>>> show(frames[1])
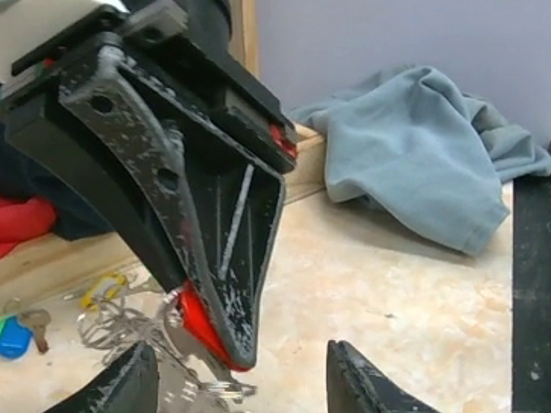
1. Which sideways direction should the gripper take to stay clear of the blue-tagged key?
right
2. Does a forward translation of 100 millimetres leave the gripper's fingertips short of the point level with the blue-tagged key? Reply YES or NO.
YES
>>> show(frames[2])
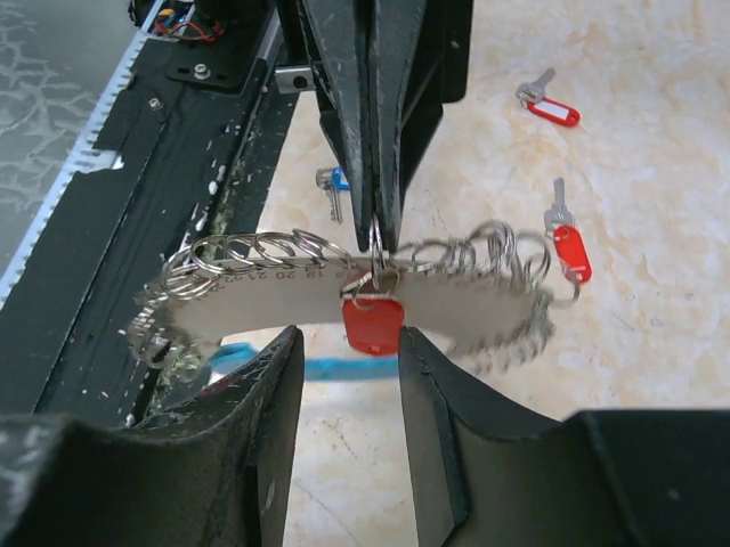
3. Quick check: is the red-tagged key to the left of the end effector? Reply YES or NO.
NO
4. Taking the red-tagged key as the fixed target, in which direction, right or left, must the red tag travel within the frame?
right
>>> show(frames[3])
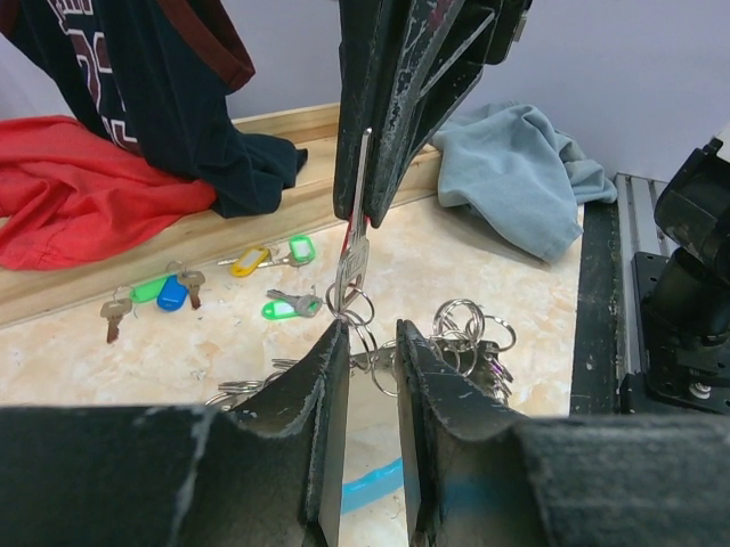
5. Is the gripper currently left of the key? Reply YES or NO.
NO
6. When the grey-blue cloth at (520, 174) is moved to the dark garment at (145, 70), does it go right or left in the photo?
left
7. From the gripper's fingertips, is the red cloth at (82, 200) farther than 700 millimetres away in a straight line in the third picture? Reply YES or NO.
NO
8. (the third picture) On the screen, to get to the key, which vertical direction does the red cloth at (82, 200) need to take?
down
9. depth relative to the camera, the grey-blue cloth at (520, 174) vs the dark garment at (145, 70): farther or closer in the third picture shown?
farther
